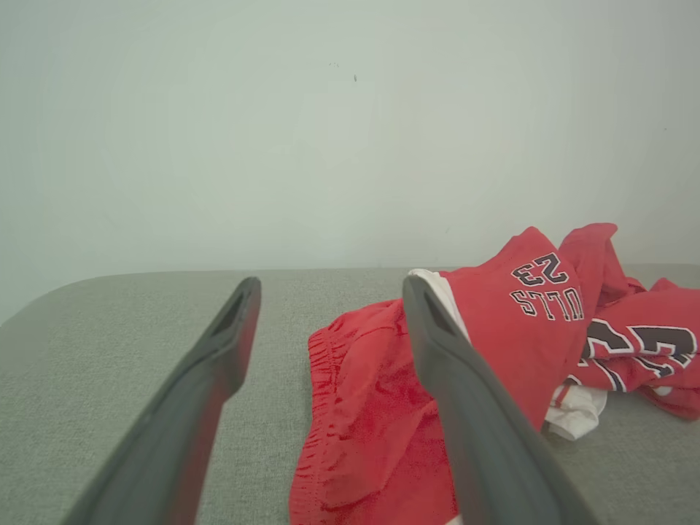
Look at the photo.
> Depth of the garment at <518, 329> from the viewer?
0.235 m
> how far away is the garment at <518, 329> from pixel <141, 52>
0.578 m
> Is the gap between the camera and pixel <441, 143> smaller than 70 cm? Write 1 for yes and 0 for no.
1
